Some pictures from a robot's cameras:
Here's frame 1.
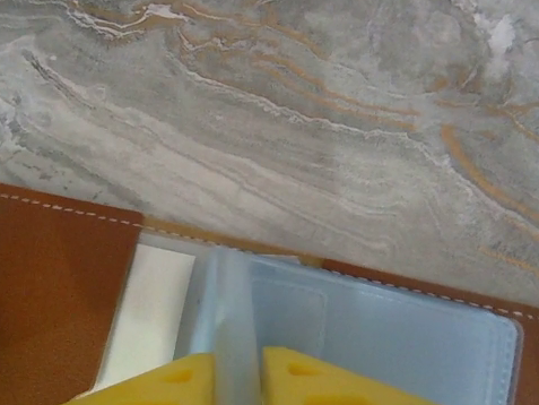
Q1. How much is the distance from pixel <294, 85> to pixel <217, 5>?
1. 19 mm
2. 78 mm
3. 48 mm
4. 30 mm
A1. 4

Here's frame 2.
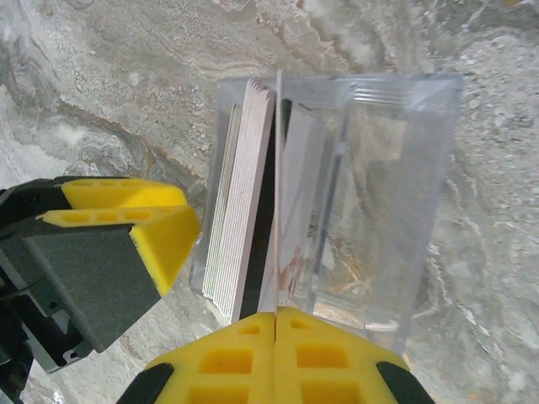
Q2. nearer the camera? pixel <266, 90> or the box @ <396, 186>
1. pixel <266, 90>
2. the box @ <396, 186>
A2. 1

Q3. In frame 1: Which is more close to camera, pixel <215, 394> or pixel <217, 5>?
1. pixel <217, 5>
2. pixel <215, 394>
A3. 2

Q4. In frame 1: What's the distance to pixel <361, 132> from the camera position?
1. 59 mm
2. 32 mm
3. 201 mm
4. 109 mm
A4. 4

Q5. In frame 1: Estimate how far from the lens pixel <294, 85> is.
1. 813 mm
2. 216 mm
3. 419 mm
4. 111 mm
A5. 4

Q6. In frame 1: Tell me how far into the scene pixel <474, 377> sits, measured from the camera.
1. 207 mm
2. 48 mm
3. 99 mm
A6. 3

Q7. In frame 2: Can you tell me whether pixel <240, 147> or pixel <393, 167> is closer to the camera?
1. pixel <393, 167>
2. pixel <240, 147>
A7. 2

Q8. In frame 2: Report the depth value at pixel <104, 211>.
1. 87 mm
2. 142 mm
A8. 2

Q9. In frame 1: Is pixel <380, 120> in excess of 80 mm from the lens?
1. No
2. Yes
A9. 2

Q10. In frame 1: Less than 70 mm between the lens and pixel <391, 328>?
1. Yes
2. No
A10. 2

